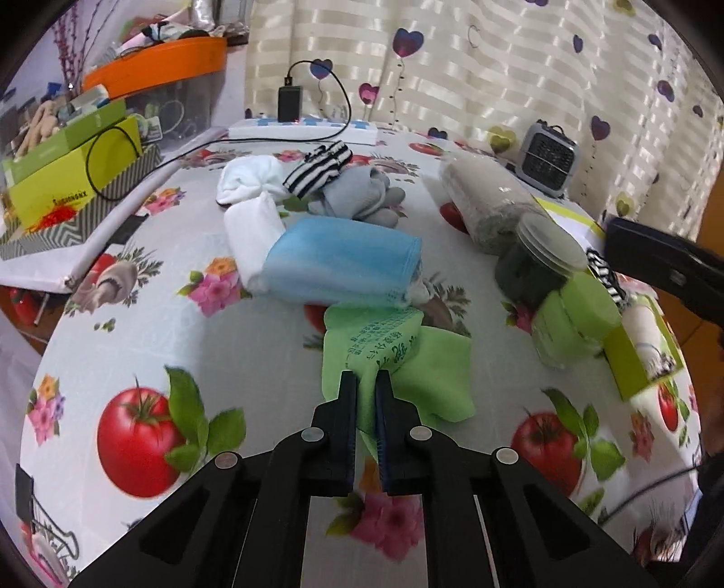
Please tell me the depth of the folded blue towel at <340, 263> as seen from the camera. I need it in inches.
=> Seen from the camera, the folded blue towel at <340, 263> lies at a depth of 5.5 in.
I need the actual distance from the spot at <388, 280> to the light green cloth at <407, 358>, not the on-screen one. I need it in inches.
=> Taking depth into account, the spot at <388, 280> and the light green cloth at <407, 358> are 1.6 in apart.
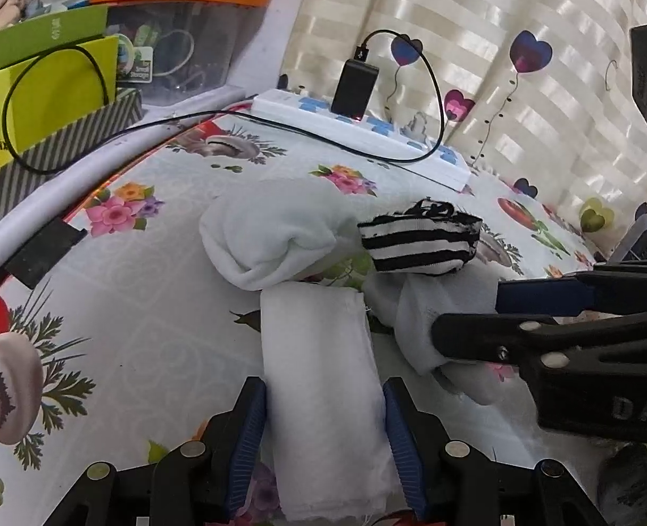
Please tell me the depth of the folded white cloth at <323, 393> as seen from the camera. I need it in inches.
=> Seen from the camera, the folded white cloth at <323, 393> lies at a depth of 4.2 in.
I need the actual distance from the white power strip at <354, 126> to the spot at <174, 324>, not the on-screen one. I need it in inches.
=> Taking depth into account, the white power strip at <354, 126> and the spot at <174, 324> are 11.0 in apart.
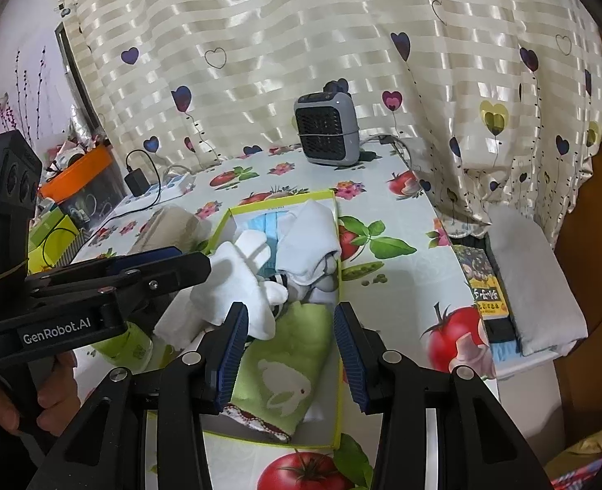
Please tell me the depth of the green rabbit towel at <286, 377> as seen from the camera. I need it in inches.
=> Seen from the camera, the green rabbit towel at <286, 377> lies at a depth of 6.1 in.
I need the actual distance from the green rabbit towel at <286, 377> to the spot at <484, 182>, not the on-screen one. I need it in inches.
=> Taking depth into account, the green rabbit towel at <286, 377> and the spot at <484, 182> are 25.6 in apart.
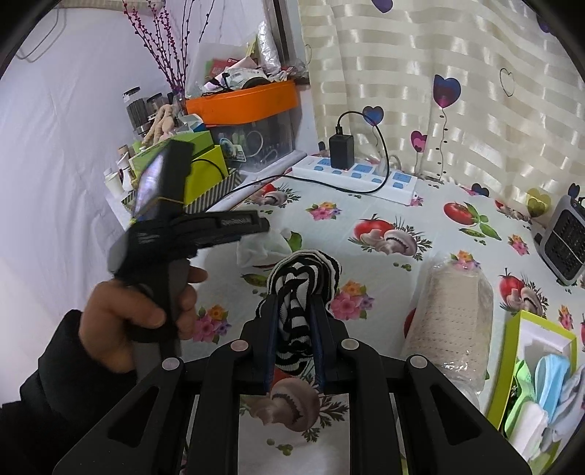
Please tell me the depth of the wrapped beige roll at <450, 322> as seen from the camera. I need it in inches.
=> Seen from the camera, the wrapped beige roll at <450, 322> lies at a depth of 5.6 in.
I need the actual distance from the black-and-white striped sock at <304, 278> to the spot at <251, 116>, not the on-screen one. I need it in inches.
=> Taking depth into account, the black-and-white striped sock at <304, 278> and the spot at <251, 116> are 16.6 in apart.
